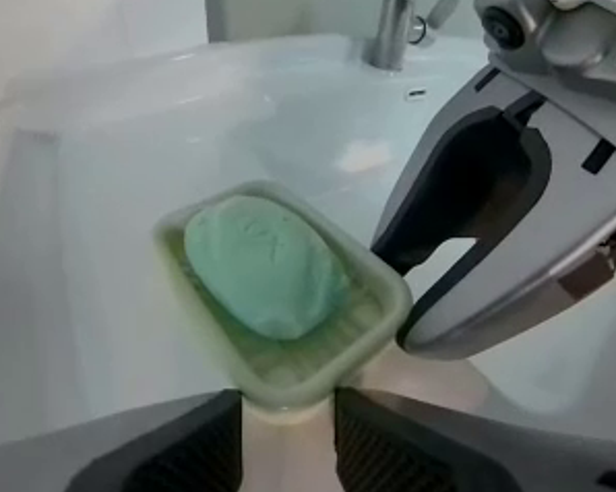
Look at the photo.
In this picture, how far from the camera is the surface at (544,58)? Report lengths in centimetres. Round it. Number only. 8
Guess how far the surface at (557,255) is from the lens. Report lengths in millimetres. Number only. 74
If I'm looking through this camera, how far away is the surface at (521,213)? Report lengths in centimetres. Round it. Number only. 9
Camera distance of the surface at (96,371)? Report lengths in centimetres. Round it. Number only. 10
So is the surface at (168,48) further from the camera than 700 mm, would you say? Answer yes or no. No
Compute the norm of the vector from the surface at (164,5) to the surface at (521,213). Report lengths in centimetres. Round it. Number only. 38
